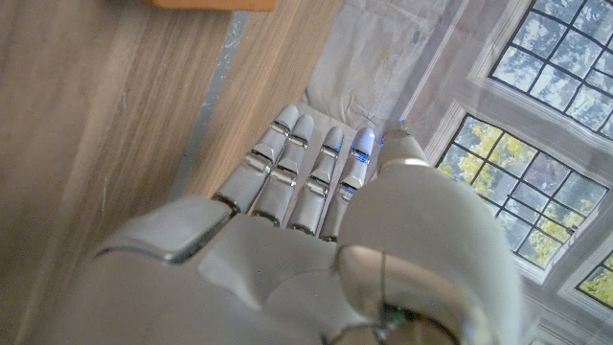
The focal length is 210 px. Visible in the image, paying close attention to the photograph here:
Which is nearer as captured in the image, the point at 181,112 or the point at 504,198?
the point at 181,112

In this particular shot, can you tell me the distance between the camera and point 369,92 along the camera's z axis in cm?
41.9

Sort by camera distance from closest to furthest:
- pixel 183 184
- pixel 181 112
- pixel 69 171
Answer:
pixel 69 171 < pixel 181 112 < pixel 183 184

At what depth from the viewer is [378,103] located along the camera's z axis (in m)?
0.416

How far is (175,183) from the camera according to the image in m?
0.209

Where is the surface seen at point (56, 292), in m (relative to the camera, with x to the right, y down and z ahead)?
(-0.175, 0.072, 0.148)

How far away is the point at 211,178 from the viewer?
0.865 ft

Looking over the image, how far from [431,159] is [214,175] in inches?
14.72

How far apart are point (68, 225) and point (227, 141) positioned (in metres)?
0.152

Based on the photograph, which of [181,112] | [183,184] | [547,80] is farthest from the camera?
[547,80]

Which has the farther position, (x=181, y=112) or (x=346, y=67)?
(x=346, y=67)

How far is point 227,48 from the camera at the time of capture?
193mm

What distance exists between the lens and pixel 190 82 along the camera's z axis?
0.566 ft

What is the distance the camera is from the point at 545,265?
1.310 feet

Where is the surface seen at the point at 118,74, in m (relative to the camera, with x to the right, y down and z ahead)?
(-0.111, -0.056, 0.124)

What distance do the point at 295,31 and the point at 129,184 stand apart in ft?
0.856

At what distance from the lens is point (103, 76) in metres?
0.118

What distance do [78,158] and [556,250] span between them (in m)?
0.660

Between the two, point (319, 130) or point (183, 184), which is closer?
point (183, 184)

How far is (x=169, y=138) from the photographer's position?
17.8 cm

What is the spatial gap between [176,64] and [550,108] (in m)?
0.551

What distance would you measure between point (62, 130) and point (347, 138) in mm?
384

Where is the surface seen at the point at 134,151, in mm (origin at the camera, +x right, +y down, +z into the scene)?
(-127, -18, 155)
